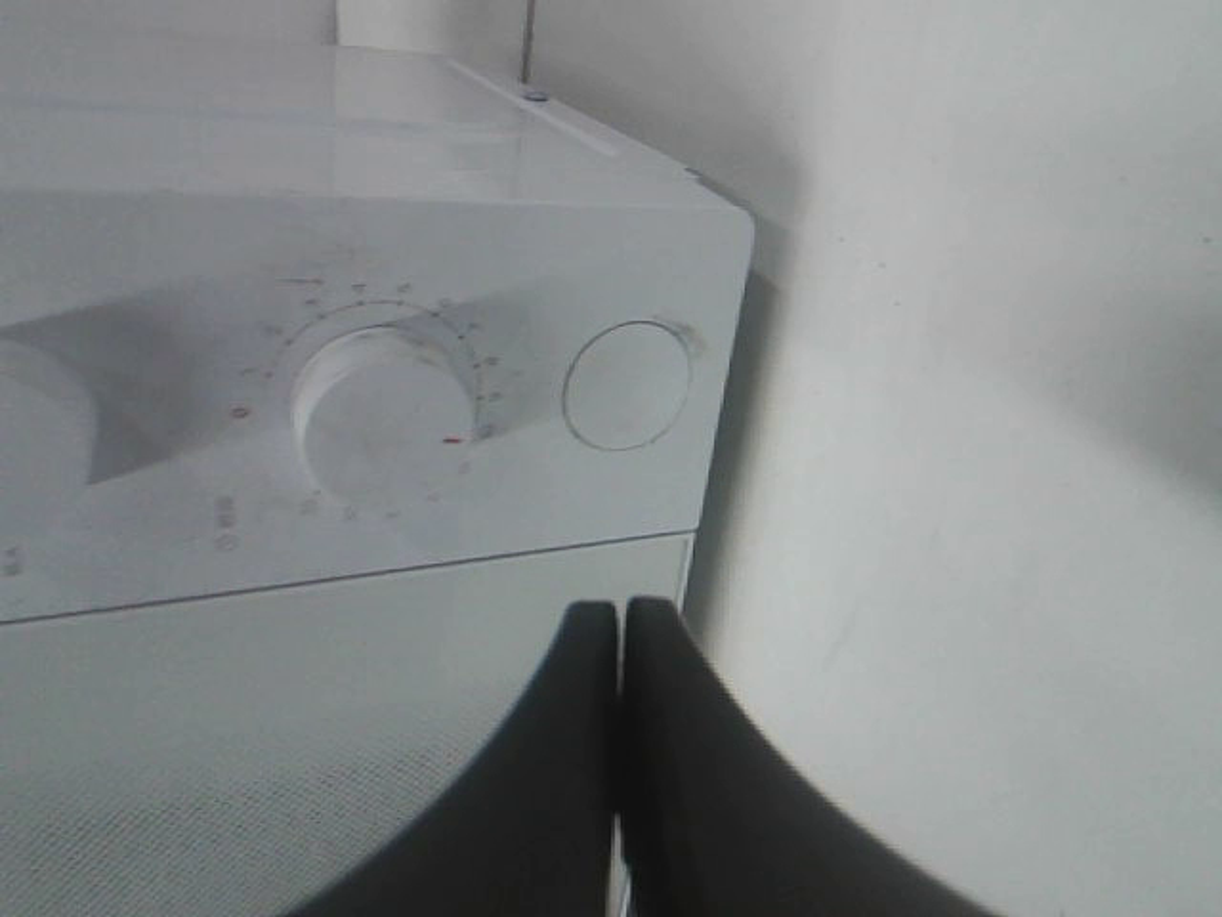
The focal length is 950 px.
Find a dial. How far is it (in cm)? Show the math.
Pixel: (384, 409)
Opposite edges: (296, 439), (470, 395)
Size in the image = sqrt((470 - 296)^2 + (439 - 395)^2) = 179 px
Physical size: about 3.7 cm
Depth = focal length * physical size / size in the image = 950 * 3.7 / 179 = 19.6 cm
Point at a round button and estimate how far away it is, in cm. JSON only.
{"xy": [631, 377], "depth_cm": 24.1}
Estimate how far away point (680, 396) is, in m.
0.249
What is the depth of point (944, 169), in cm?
20.3
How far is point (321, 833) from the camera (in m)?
0.268
